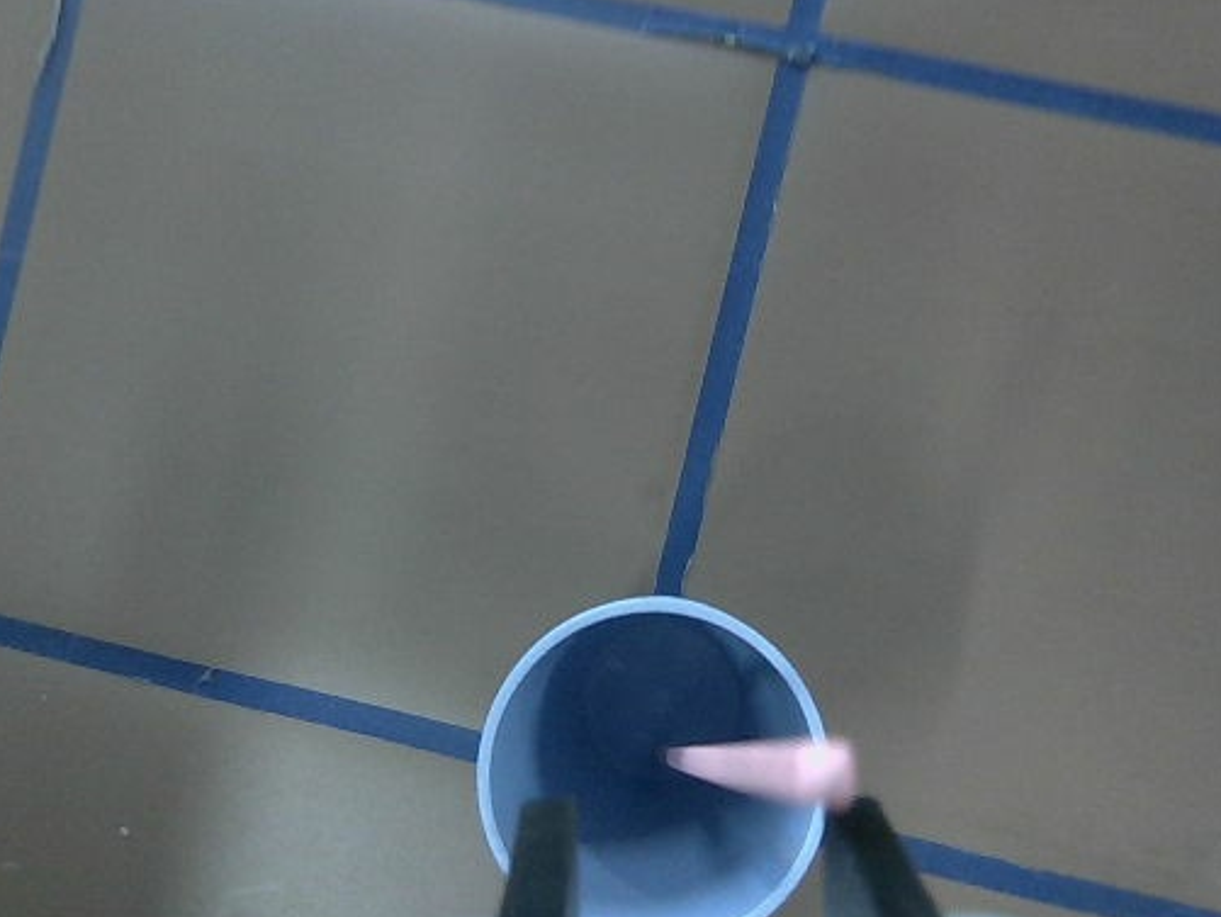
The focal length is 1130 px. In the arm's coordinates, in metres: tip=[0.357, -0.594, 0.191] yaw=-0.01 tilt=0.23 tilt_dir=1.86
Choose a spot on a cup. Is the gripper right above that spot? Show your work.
Cup: at (614, 833)
Where the gripper would land: (702, 710)
Gap right in the image ≈ -0.026 m
Gap up in the image ≈ -0.030 m
Image right, in the arm's axes = (cos(yaw), sin(yaw)) = (cos(-0.01), sin(-0.01)) = (1.000, -0.010)
Image up, in the arm's axes = (-sin(yaw), cos(yaw)) = (0.010, 1.000)
Move = gap right × image right + gap up × image up = -0.026 × (1.000, -0.010) + (-0.030) × (0.010, 1.000) = (-0.026, -0.030) m
New position = tip + move = (0.357, -0.594) + (-0.026, -0.030) = (0.331, -0.624) m
Distance to move = √((-0.026)² + (-0.030)²) = 0.040 m
Lined up (within 0.02 m)? 0.040 ≥ 0.02, so no
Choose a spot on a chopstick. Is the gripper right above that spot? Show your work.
Chopstick: at (772, 772)
Where the gripper would land: (702, 710)
Gap right in the image ≈ 0.017 m
Gap up in the image ≈ -0.011 m
Image right, in the arm's axes = (cos(yaw), sin(yaw)) = (cos(-0.01), sin(-0.01)) = (1.000, -0.010)
Image up, in the arm's axes = (-sin(yaw), cos(yaw)) = (0.010, 1.000)
Move = gap right × image right + gap up × image up = 0.017 × (1.000, -0.010) + (-0.011) × (0.010, 1.000) = (0.017, -0.011) m
New position = tip + move = (0.357, -0.594) + (0.017, -0.011) = (0.374, -0.605) m
Distance to move = √(0.017² + (-0.011)²) = 0.02025 m
Lined up (within 0.02 m)? 0.02025 ≥ 0.02, so no
